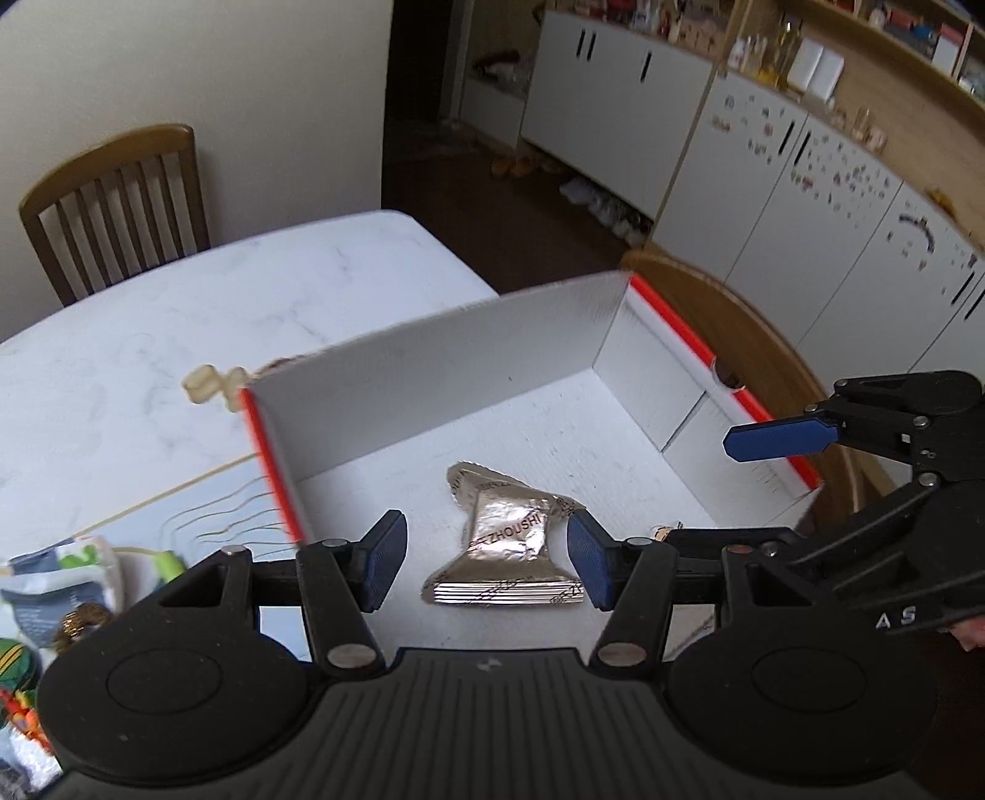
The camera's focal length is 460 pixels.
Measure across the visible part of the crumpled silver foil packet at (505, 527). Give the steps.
Physical size ≈ 8.2 cm
Edge pixels: (504, 605), (506, 475)
Size in pixels = √((506 - 504)² + (605 - 475)²) = 130 px
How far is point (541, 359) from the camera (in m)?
0.355
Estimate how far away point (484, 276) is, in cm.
170.3
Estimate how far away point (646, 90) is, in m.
1.535
